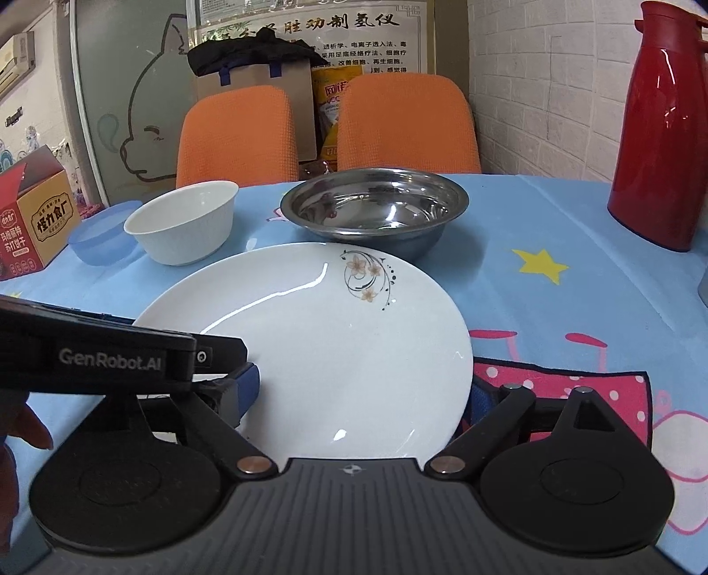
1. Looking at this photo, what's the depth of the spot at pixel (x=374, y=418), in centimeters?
13.8 cm
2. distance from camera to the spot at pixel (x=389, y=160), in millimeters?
784 mm
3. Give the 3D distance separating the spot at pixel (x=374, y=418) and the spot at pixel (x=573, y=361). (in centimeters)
11.6 cm
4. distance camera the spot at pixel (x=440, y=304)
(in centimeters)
16.1 cm
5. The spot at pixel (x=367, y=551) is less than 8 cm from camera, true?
Yep
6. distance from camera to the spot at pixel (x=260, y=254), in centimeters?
21.1 cm
